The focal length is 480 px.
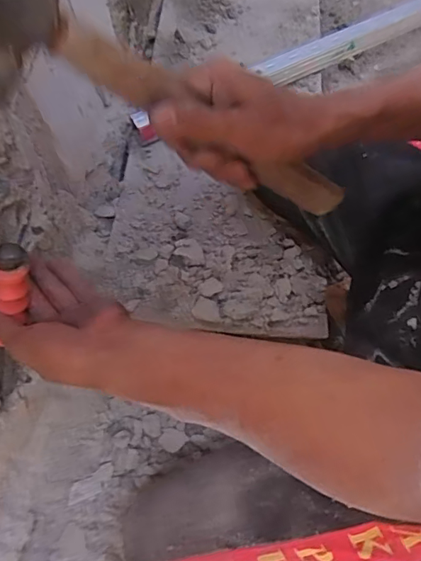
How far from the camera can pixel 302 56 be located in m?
0.74

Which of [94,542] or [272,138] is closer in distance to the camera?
[272,138]

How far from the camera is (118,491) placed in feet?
1.93

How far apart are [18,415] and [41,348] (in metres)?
0.18

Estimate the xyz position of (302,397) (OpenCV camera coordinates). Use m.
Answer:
(0.060, 0.074, 0.315)

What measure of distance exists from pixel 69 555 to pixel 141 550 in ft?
0.40

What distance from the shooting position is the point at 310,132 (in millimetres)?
315

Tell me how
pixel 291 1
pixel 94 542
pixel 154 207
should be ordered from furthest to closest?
1. pixel 291 1
2. pixel 154 207
3. pixel 94 542

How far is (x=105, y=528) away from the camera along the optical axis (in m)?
0.57

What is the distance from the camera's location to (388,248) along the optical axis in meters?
0.50

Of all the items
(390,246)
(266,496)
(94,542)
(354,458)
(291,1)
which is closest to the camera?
(354,458)

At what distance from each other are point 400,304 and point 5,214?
1.321 ft

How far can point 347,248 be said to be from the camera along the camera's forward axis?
527 mm

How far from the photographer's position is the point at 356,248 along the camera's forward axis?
52.1cm

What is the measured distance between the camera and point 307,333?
1.982 ft

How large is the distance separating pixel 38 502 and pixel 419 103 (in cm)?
54.5

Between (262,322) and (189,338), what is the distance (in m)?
0.26

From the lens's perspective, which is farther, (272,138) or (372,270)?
(372,270)

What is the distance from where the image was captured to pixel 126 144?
71.6 cm

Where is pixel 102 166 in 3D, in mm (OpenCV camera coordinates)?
(-157, -171, 702)

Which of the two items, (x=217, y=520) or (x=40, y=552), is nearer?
(x=217, y=520)

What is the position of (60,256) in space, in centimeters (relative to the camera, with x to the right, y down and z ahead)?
(-18.1, -3.3, 59.7)

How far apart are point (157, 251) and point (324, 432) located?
0.38 m
